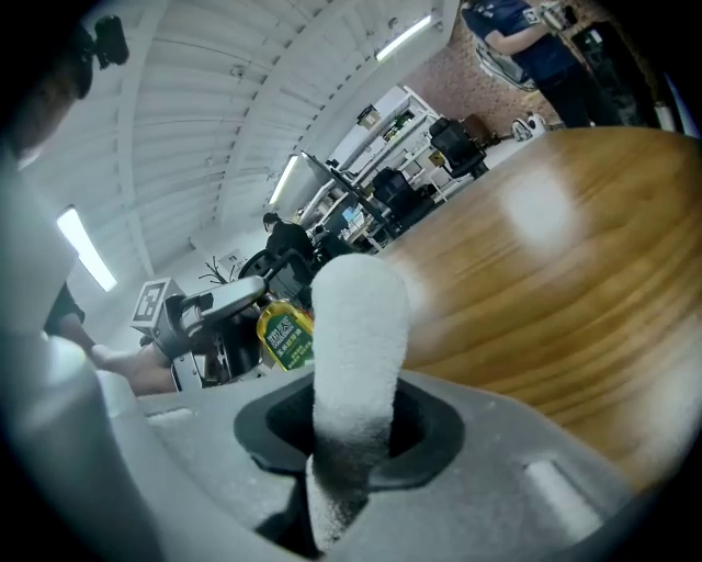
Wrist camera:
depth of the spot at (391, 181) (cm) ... 210.8
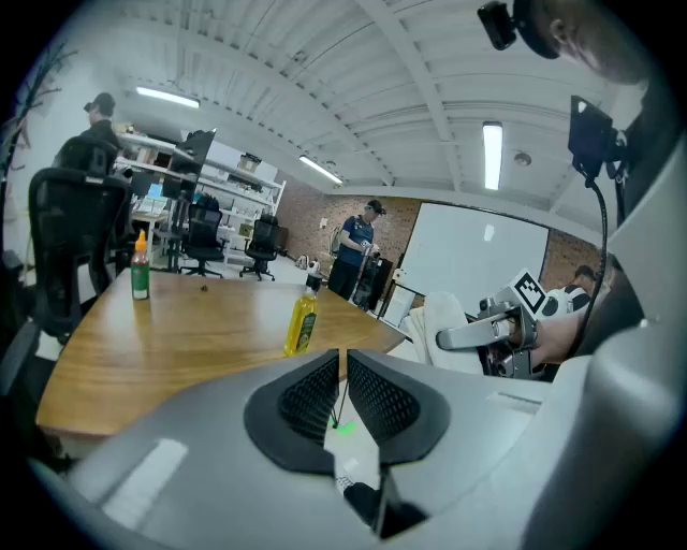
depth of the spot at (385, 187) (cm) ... 356.1
